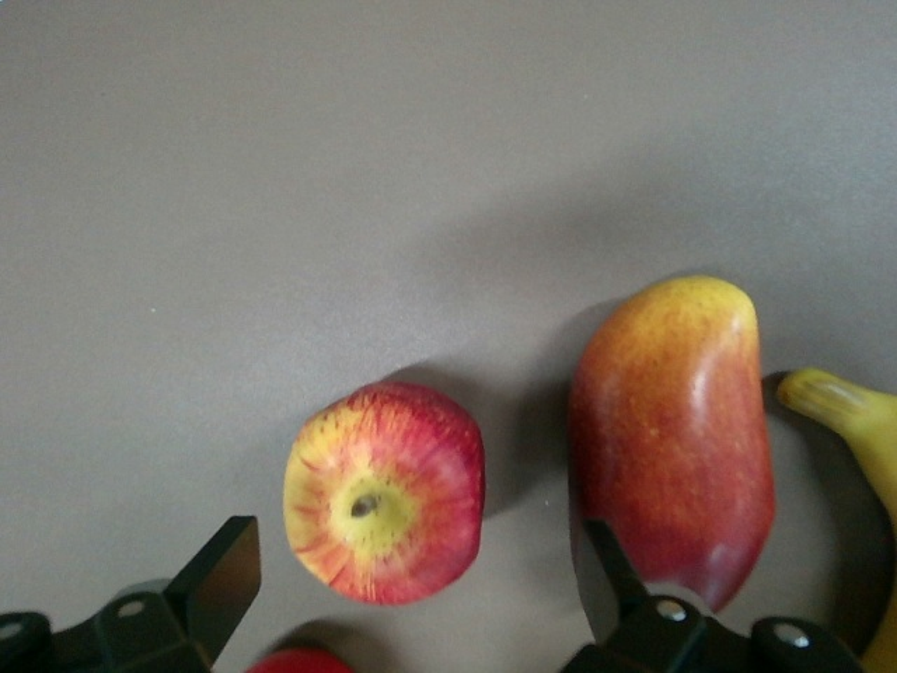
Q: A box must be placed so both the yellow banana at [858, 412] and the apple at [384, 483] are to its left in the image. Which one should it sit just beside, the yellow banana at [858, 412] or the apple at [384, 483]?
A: the yellow banana
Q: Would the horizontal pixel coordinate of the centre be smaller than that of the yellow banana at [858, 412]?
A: yes
